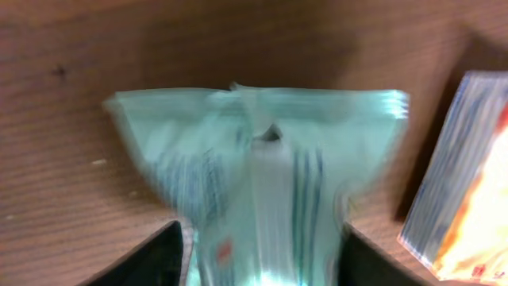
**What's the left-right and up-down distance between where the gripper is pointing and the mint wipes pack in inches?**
0.1 in right; 1.2 in up

